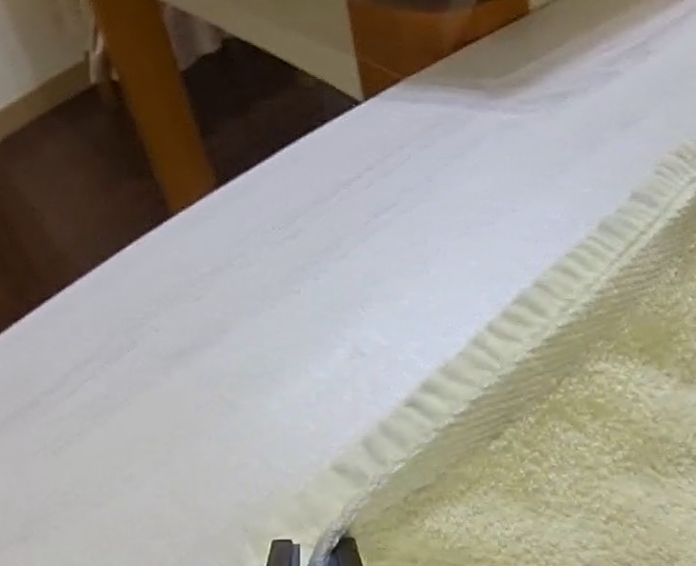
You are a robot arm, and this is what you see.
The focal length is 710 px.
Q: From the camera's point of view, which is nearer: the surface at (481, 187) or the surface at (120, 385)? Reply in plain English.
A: Of the surface at (481, 187) and the surface at (120, 385), the camera is closer to the surface at (120, 385).
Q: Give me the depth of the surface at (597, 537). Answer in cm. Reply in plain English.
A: The surface at (597, 537) has a depth from the camera of 18.2 centimetres.
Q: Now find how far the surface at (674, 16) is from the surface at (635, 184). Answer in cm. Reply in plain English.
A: The actual distance between the surface at (635, 184) and the surface at (674, 16) is close to 18.4 centimetres.
